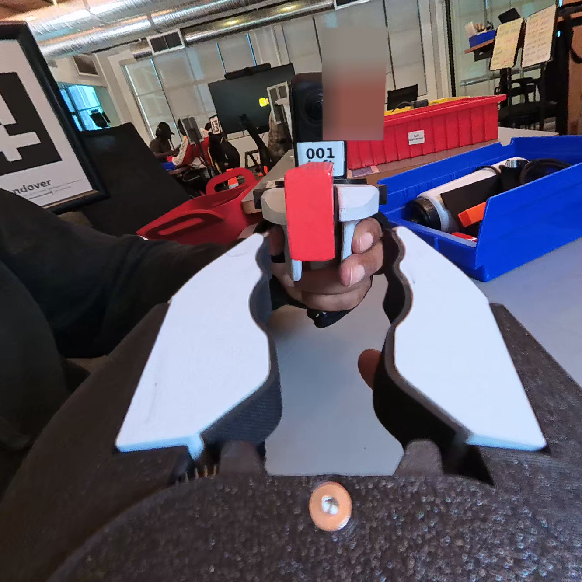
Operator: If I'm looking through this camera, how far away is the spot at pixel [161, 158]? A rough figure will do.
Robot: 181 in, roughly.
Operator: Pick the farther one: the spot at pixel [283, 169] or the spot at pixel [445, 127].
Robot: The spot at pixel [283, 169], I'd say.
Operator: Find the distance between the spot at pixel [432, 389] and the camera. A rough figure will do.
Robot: 3 in or so.
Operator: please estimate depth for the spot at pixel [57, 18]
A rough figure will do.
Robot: I'd estimate 180 in.
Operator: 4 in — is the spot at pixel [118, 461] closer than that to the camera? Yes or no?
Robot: yes
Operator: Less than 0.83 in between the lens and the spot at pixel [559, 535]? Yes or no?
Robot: no
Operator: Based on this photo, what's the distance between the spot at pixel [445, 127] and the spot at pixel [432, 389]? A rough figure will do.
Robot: I get 36 in.
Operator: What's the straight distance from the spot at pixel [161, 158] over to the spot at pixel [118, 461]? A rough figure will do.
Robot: 203 in
